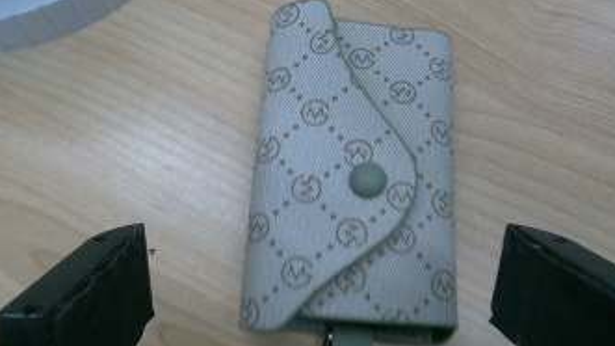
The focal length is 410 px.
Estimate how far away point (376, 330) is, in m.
0.122
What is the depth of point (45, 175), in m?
0.142
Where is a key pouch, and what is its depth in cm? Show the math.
Pixel: (353, 173)
Edge pixels: (257, 162), (452, 177)
Apparent span = √((452 − 257)² + (177 − 162)²) = 196 px
Real span ≈ 6.0 cm
Distance = focal length × real span / apparent span = 410 × 6.0 / 196 = 12.6 cm
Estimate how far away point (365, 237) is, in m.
0.111
